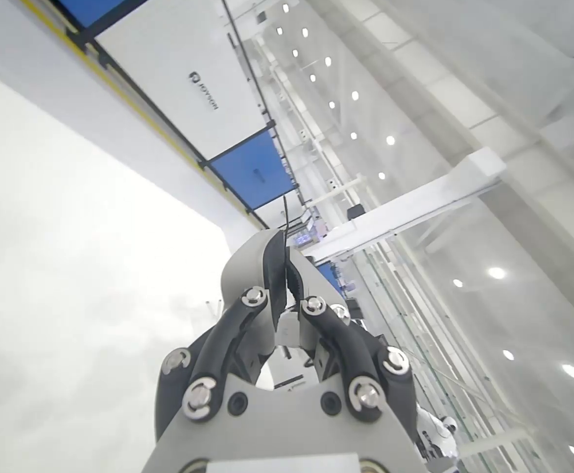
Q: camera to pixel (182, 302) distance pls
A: about 48.9 centimeters
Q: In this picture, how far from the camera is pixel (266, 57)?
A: about 464.5 centimeters
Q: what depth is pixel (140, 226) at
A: about 46.6 centimeters
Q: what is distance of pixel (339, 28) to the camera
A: about 368.7 centimeters
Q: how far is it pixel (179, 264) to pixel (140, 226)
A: about 12.3 centimeters
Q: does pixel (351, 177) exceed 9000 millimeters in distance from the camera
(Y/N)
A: N
